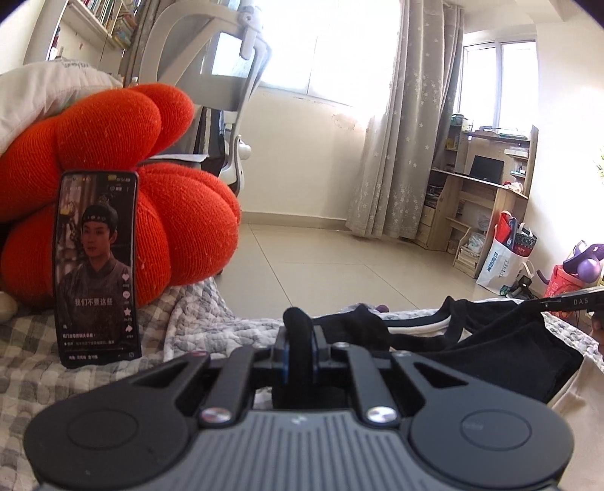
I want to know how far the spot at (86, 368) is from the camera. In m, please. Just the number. 0.162
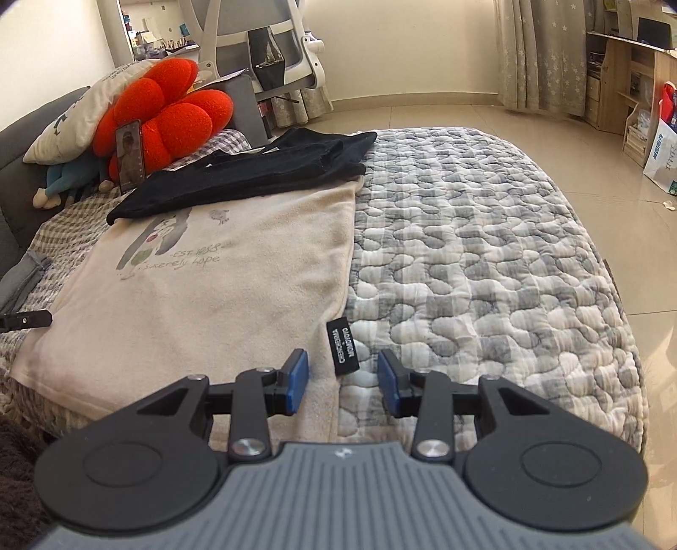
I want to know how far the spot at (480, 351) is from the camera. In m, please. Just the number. 0.158
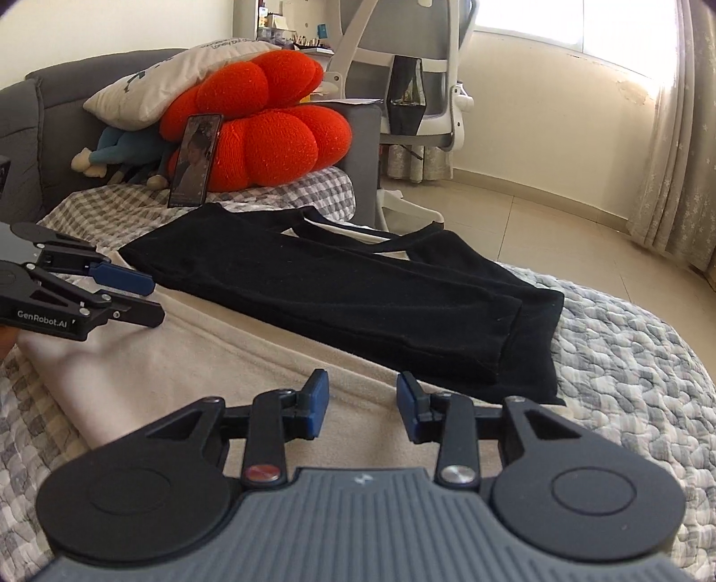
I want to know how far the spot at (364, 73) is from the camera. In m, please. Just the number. 0.854
